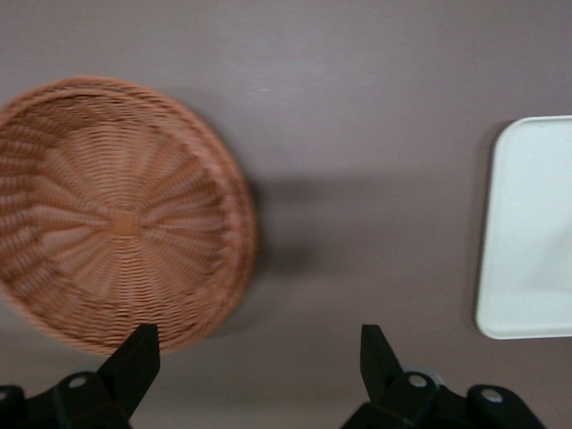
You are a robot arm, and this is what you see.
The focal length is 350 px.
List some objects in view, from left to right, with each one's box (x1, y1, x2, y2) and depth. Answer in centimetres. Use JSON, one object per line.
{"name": "brown wicker basket", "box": [0, 77, 256, 354], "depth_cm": 38.2}
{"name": "white plastic tray", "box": [476, 116, 572, 339], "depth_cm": 41.7}

